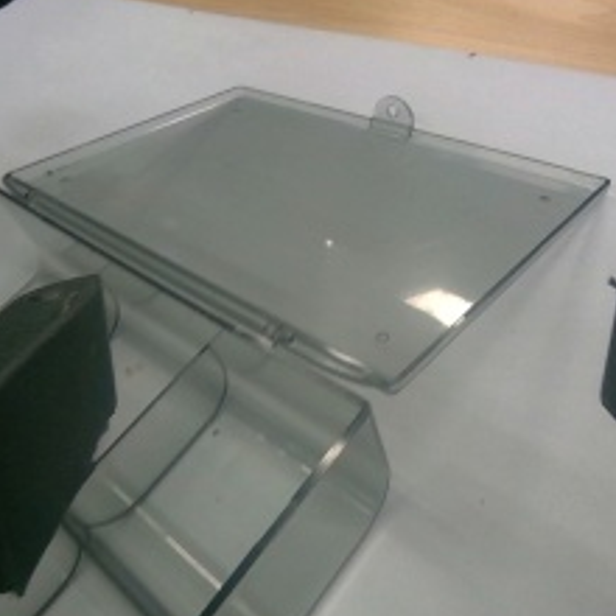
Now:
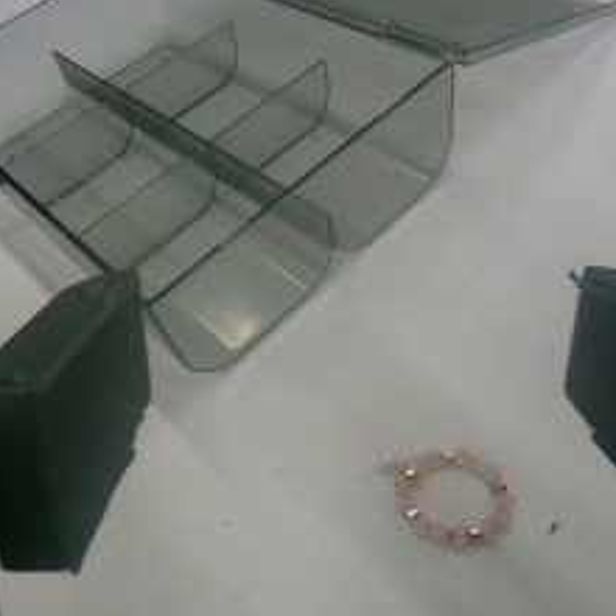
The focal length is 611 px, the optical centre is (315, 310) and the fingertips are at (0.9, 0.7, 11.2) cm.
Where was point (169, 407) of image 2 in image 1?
out of view
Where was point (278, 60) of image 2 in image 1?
[163, 323]
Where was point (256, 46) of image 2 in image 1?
[134, 301]
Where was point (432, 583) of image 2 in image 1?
out of view
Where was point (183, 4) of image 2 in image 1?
[49, 242]
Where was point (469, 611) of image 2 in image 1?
out of view
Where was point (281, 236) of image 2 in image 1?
out of view
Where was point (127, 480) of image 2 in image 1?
out of view
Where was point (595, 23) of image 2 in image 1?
[566, 234]
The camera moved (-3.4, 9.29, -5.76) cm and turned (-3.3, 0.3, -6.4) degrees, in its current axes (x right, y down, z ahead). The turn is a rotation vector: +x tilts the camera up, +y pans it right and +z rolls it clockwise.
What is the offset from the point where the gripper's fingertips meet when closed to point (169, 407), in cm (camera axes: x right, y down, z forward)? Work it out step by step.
Match in image 1: out of view, so can't triangulate
Depth by eye ≈ 18.3 cm
Right of the camera = (x − centre x) × depth ÷ focal length = (169 − 315) × 18.3 ÷ 611 = -4.4 cm
Down from the camera = (y − centre y) × depth ÷ focal length = (407 − 310) × 18.3 ÷ 611 = 2.9 cm
From the fingertips = (right, down, depth) − fingertips = (-4.4, 2.9, 18.3) − (0.9, 0.7, 11.2) = (-5.3, 2.2, 7.1) cm
Is that point where the fingertips would close? no
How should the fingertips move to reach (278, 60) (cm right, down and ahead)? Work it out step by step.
Match in image 1: (163, 323)
Lens distortion: small
Corrected for the turn = (163, 323) rotated by (3.3, -0.3, 6.4) degrees = (161, 271)
Shift in y = 271 − 60 = 211 px
Pixels from centre = 271 − 310 = -39 px
Depth = (focal length × move down − pixels from centre × move ahead) ÷ shift = (611 × 9.29 − (-39) × (-5.76)) ÷ 211 = (5676.19 − 224.64) ÷ 211 = 5451.55 ÷ 211 = 25.8 cm
Right of the camera = (x − centre x) × depth ÷ focal length = (278 − 315) × 25.8 ÷ 611 = -1.6 cm
Down from the camera = (y − centre y) × depth ÷ focal length = (60 − 310) × 25.8 ÷ 611 = -10.6 cm
From the fingertips = (right, down, depth) − fingertips = (-1.6, -10.6, 25.8) − (0.9, 0.7, 11.2) = (-2.5, -11.3, 14.6) cm
Is that point where the fingertips would close? no
